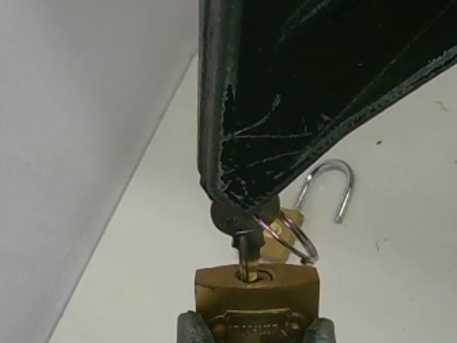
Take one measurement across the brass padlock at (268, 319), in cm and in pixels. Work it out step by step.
True size ≈ 2.7 cm
Opposite edges: (203, 319), (316, 319)
Size in the image = 316 - 203 = 113 px
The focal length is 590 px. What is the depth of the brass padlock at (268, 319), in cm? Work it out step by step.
Depth = focal length · true size / size in the image = 590 · 2.7 / 113 = 14.1 cm
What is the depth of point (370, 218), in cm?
52.5
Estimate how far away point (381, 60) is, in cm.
11.1
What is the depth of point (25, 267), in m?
0.740
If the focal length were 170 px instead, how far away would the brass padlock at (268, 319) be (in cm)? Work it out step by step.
Depth = focal length · true size / size in the image = 170 · 2.7 / 113 = 4.1 cm
